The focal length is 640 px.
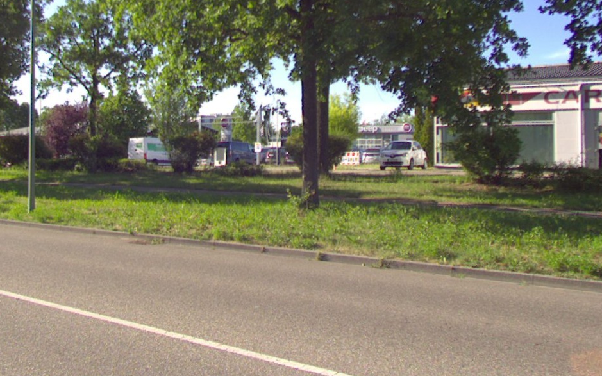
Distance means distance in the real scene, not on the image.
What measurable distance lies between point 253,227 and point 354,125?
22.8 metres

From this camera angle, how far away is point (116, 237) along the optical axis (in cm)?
1226

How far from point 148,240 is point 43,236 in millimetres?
2391

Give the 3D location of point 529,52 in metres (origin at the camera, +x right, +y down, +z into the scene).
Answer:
(4.03, -2.40, 12.21)

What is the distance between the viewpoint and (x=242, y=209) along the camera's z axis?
592 inches

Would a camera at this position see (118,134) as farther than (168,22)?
Yes

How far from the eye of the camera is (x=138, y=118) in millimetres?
58411

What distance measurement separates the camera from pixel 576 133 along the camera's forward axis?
29.4 meters

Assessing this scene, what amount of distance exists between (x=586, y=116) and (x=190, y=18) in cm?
2149

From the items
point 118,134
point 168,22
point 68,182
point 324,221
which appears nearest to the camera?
point 168,22

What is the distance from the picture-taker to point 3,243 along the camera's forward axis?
11.1m

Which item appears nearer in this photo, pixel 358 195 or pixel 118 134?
pixel 358 195

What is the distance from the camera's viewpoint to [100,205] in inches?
651

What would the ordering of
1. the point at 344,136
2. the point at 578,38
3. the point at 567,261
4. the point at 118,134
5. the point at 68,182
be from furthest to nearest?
the point at 118,134
the point at 68,182
the point at 344,136
the point at 578,38
the point at 567,261

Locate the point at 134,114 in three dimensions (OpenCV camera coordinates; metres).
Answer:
(-14.99, -6.35, 56.04)

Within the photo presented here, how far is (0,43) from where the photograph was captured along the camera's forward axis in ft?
62.3

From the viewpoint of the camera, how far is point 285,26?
42.4 ft

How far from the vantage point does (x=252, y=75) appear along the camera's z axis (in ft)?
51.1

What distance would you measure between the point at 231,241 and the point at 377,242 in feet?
8.28

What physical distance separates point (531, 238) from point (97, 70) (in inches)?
895

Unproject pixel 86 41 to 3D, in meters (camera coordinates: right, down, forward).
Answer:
(-10.34, -6.84, 29.28)

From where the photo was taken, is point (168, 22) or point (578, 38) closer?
point (168, 22)

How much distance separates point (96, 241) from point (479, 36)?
7632 millimetres
